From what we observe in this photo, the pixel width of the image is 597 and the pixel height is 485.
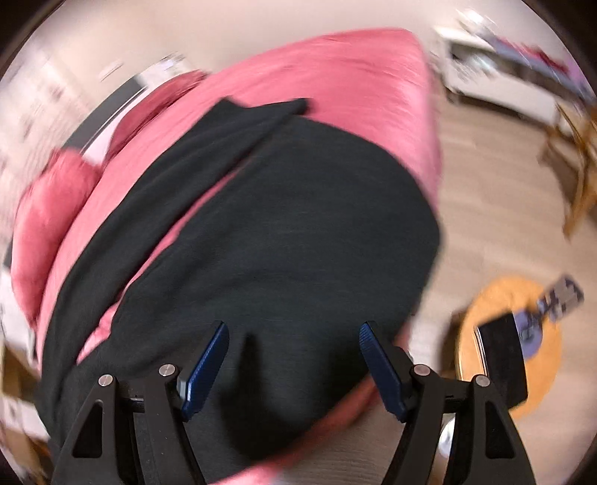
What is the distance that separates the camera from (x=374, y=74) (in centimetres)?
27.5

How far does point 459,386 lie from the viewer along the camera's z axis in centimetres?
6.0

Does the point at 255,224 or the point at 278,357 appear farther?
the point at 255,224

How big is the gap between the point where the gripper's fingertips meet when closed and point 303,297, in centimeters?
1.7

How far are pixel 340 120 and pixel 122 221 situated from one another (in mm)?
298

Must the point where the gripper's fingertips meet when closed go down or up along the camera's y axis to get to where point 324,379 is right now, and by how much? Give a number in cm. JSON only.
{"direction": "down", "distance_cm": 2.9}

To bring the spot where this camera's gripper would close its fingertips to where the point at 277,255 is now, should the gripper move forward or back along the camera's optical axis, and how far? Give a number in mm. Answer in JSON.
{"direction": "forward", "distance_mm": 27}

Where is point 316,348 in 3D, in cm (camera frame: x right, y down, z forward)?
(1.3, 4.9, 12.2)

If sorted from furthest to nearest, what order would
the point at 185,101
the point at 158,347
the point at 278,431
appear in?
the point at 185,101 → the point at 158,347 → the point at 278,431

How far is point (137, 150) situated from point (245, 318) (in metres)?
0.740

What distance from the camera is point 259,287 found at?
0.492 ft

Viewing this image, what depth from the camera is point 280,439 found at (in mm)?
102

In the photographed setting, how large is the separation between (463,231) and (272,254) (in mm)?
863

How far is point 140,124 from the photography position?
0.898 m

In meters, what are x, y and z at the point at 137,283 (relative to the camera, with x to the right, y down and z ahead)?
(-0.137, 0.020, 0.167)

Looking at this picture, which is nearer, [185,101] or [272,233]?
[272,233]

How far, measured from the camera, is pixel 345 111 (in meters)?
0.233

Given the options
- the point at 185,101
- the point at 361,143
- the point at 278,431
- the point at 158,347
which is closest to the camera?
the point at 278,431

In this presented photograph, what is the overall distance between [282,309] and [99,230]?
328 mm

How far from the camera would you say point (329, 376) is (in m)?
0.114

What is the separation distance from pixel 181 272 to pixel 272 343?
0.093 m

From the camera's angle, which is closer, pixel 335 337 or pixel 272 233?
pixel 335 337

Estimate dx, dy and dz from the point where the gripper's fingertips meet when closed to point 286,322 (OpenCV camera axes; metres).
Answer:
(-0.006, 0.000, 0.004)

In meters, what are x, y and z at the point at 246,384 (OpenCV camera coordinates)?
(-0.028, 0.072, 0.119)

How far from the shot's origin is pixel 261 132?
0.794ft

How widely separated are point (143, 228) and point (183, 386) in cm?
23.4

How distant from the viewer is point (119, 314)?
0.525 ft
